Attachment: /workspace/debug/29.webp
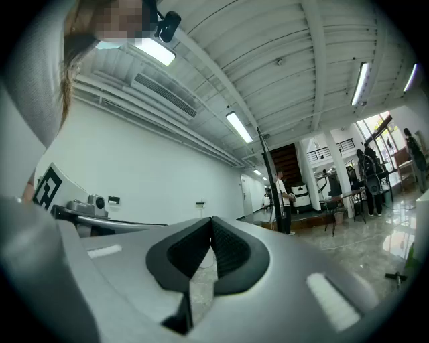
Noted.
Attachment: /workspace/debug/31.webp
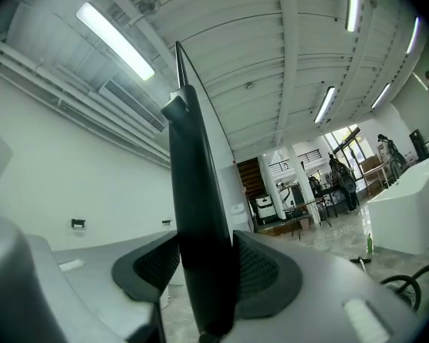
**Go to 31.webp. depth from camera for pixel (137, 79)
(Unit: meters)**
1.10

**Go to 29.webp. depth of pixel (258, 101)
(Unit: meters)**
1.66

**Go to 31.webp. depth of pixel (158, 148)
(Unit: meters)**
2.15

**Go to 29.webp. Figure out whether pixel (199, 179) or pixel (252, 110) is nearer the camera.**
pixel (252, 110)

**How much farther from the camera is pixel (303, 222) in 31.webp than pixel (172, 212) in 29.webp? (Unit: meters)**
0.78

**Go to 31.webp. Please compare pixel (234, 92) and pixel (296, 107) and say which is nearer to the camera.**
pixel (234, 92)

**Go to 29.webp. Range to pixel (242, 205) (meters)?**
3.82

